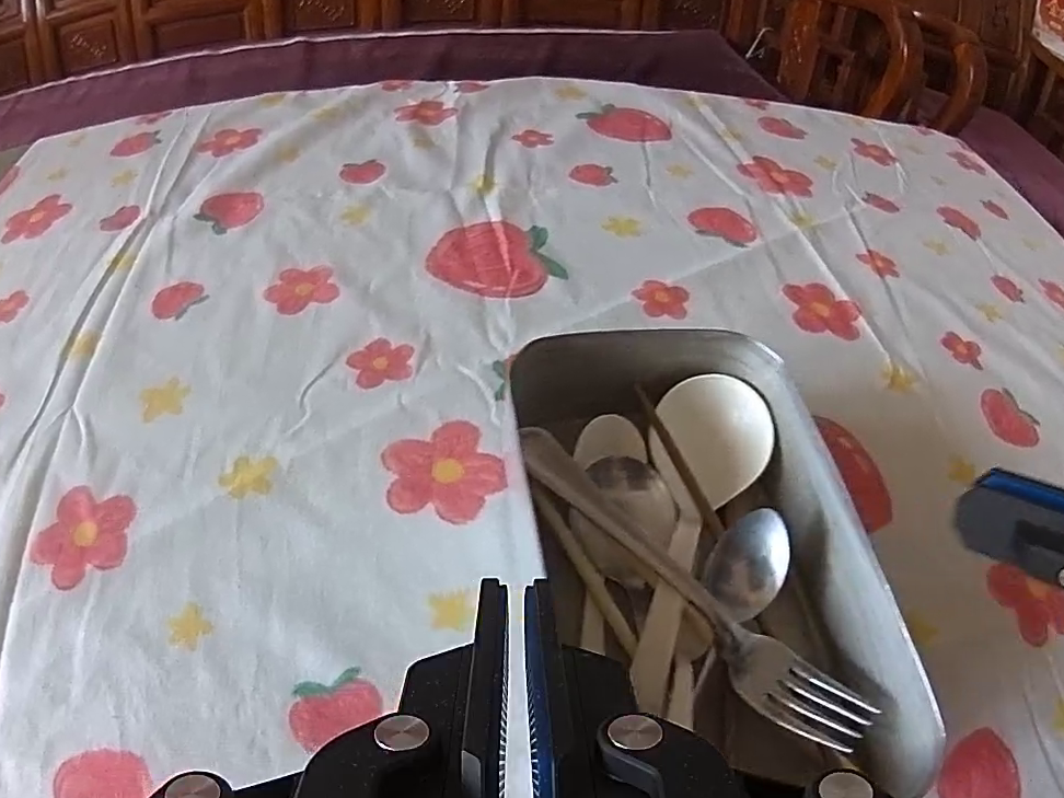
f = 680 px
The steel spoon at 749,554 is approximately 3.6 cm in width.
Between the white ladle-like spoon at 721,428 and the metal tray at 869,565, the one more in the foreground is the metal tray.
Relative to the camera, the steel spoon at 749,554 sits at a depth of 23.2 cm.
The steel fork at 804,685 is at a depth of 21.1 cm.
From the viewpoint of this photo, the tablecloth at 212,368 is 32.6 cm away.
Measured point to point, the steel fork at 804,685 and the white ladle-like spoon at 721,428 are 11.9 cm apart.
